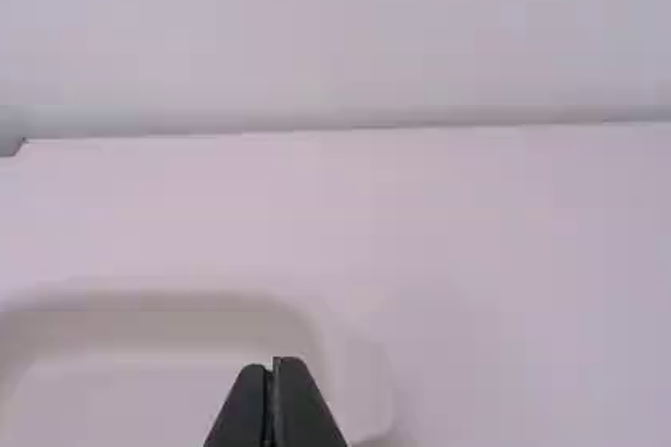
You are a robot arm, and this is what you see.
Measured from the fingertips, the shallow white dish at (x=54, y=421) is twenty-six centimetres away.
